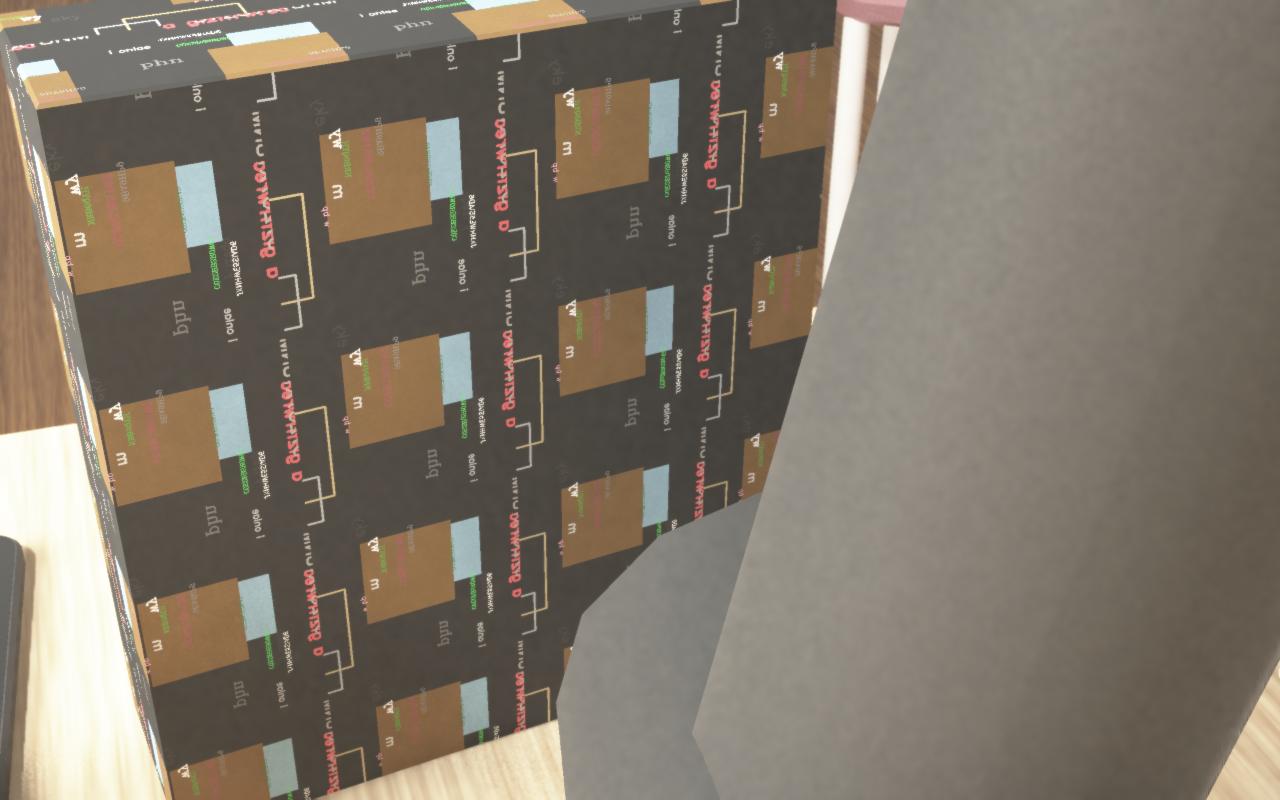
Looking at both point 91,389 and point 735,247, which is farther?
point 735,247

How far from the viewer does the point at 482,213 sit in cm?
37.1

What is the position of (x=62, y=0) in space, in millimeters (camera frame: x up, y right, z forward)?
(729, -1054, 3028)

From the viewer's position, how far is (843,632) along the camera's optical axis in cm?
22.6

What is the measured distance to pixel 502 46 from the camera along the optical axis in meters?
0.353

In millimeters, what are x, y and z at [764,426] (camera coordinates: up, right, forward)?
(-7, 33, 443)

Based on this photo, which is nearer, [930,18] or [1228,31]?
[1228,31]

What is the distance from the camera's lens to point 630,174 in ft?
1.260

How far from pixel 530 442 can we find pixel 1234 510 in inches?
9.18

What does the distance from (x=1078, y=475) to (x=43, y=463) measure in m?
0.449

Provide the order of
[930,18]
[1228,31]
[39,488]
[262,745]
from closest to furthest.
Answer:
[1228,31], [930,18], [262,745], [39,488]

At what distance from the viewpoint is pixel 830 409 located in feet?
0.730

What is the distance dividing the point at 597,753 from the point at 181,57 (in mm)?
164

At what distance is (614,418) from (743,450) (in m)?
0.044

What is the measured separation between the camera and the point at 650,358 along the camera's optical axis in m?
0.414

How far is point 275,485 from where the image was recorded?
0.383m

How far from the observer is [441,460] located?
401 millimetres

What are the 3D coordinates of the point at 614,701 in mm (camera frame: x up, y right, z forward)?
(-53, -5, 294)

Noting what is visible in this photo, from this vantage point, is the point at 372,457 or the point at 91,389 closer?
the point at 91,389

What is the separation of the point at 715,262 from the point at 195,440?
0.131m

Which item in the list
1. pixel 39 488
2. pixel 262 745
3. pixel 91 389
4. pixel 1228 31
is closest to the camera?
pixel 1228 31

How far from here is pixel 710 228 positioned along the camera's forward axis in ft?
1.320

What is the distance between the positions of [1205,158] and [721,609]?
5.36 inches
